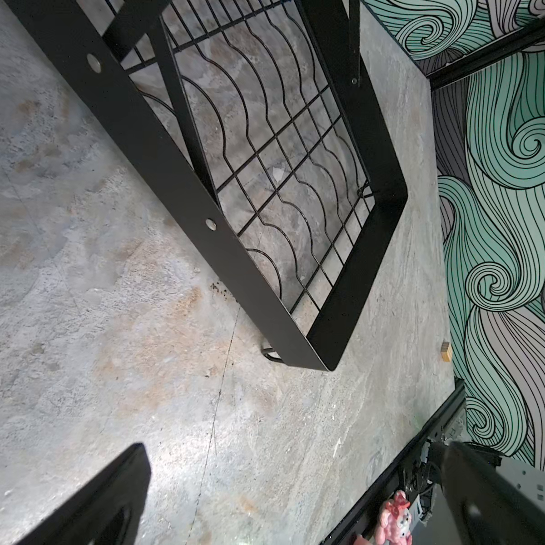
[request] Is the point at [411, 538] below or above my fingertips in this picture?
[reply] Below.
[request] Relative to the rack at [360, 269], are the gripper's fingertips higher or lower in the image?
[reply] Lower.
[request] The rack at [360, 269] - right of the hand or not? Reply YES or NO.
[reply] YES
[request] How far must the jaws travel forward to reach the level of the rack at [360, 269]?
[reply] Roughly 10 in.
